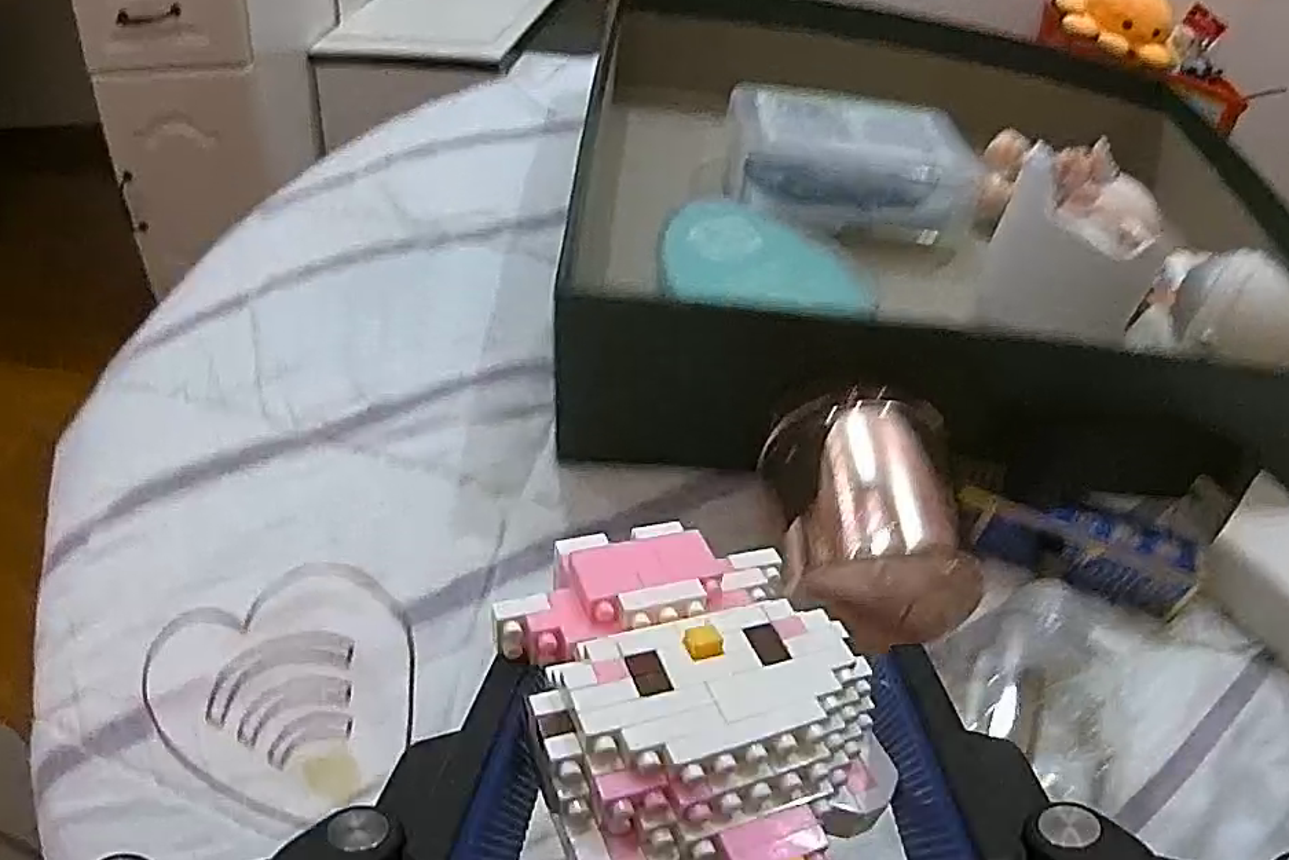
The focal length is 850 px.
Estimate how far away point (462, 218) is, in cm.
27.9
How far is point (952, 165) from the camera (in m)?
0.284
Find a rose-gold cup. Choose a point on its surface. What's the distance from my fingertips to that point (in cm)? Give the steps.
Where the fingertips would meet: pixel (702, 669), depth ~ 13.1 cm
Rose-gold cup: pixel (868, 518), depth ~ 16.9 cm
Forward = object depth - fingertip depth = 16.9 - 13.1 = 3.8 cm
Right of the fingertips ~ 3.3 cm
Down from the fingertips ~ -2.1 cm
Total distance = sqrt(forward**2 + right**2 + down**2) = sqrt(3.8**2 + 3.3**2 + (-2.1)**2) = 5.5 cm
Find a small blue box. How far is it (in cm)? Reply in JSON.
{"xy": [1097, 553], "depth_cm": 20.0}
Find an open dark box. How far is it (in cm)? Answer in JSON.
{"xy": [614, 365], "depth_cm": 19.1}
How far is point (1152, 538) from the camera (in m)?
0.201
